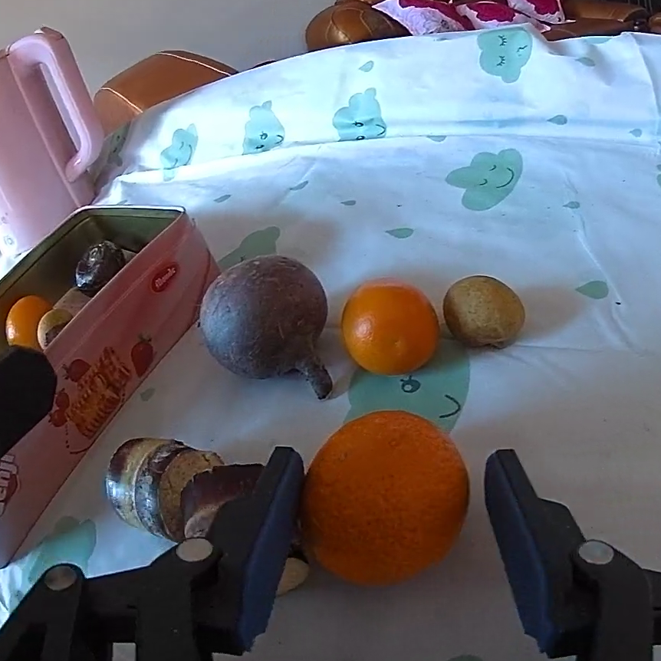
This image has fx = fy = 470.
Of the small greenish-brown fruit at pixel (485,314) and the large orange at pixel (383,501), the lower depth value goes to the large orange.
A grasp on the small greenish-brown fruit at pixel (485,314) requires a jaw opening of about 0.029 m.
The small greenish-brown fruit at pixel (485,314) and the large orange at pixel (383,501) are 0.082 m apart.
